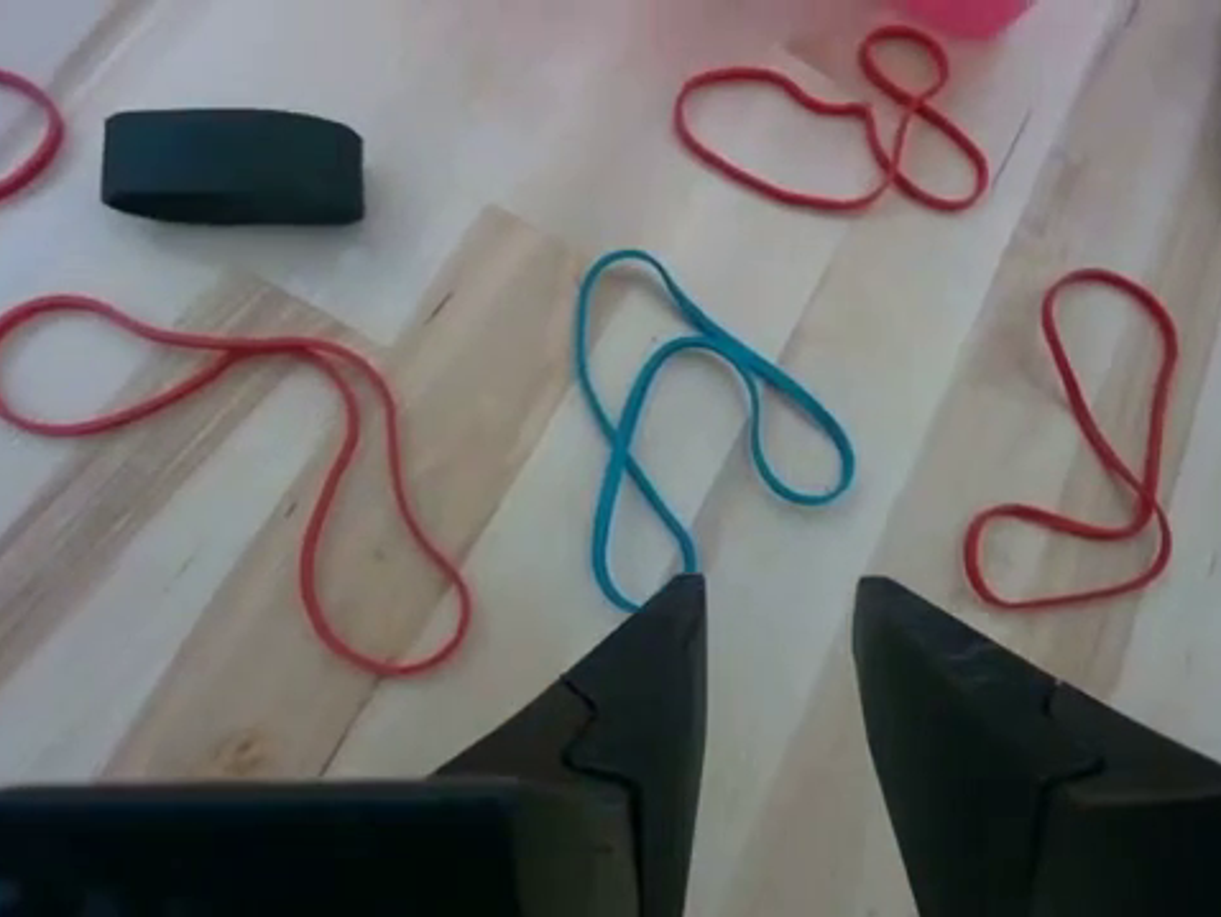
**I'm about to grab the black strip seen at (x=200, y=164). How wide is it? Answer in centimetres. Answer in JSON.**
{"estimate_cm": 2.5}

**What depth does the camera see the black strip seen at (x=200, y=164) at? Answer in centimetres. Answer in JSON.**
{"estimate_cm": 18.5}

